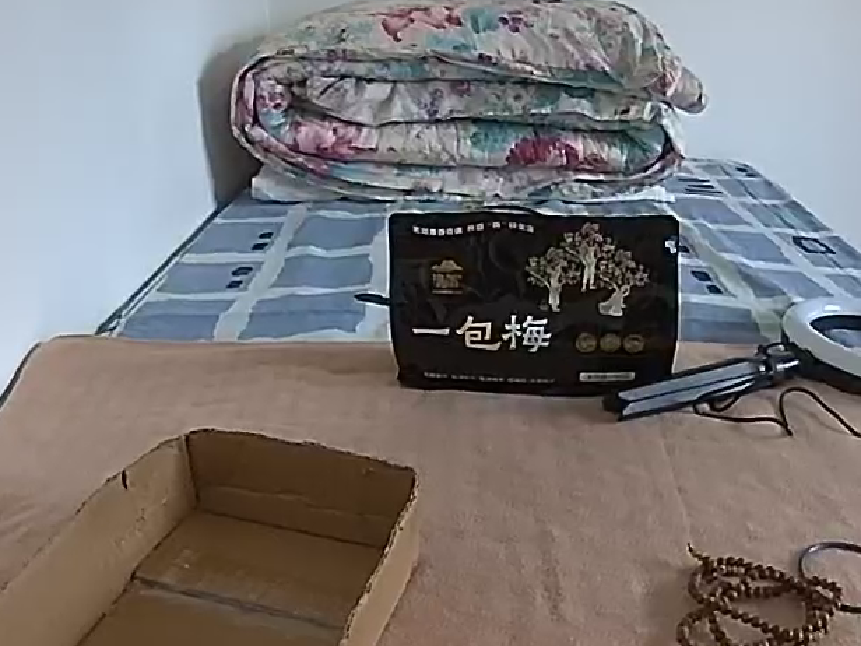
Measured against the black snack bag at (x=526, y=304), the cardboard box at (x=183, y=645) falls to the left in the image.
toward the cardboard box at (x=183, y=645), the camera-relative depth direction for the black snack bag at (x=526, y=304): closer
The vertical direction in the picture that takes the cardboard box at (x=183, y=645) to the black snack bag at (x=526, y=304) is up.
